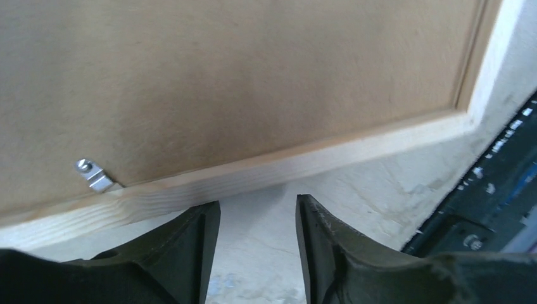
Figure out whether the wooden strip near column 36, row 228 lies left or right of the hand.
It's left for the wooden strip near column 36, row 228.

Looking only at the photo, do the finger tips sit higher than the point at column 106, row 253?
Yes.

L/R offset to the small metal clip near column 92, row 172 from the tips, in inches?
2.9 inches left, roughly.

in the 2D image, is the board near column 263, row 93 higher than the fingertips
Yes.

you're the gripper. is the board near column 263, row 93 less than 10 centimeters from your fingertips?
yes

